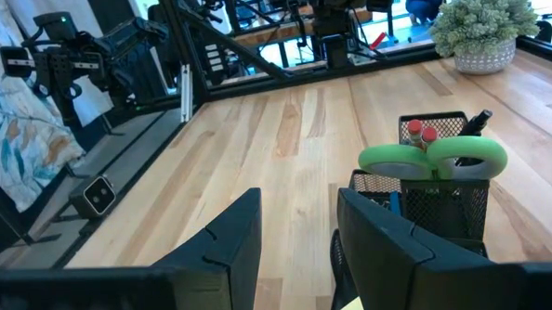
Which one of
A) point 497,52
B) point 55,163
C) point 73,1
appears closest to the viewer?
point 497,52

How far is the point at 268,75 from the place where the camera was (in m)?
0.768

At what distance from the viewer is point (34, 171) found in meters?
2.418

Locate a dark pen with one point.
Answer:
(473, 122)

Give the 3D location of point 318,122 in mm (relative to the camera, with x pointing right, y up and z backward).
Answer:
(73, 57, -524)

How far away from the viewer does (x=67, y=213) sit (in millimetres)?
474

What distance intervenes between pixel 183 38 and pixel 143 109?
0.238 m

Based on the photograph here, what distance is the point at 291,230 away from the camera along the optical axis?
323 millimetres

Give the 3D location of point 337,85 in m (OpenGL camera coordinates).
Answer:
(0.134, 0.150, -0.653)

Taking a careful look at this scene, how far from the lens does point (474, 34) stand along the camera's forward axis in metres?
0.496

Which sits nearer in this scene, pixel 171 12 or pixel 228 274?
pixel 228 274

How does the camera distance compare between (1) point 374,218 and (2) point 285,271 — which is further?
(2) point 285,271

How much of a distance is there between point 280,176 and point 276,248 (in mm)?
124

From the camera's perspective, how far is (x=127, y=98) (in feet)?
2.775

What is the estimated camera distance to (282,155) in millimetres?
457

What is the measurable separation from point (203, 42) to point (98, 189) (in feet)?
1.500

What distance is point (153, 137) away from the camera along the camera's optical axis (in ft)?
2.186

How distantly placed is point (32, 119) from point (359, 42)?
279.6 cm
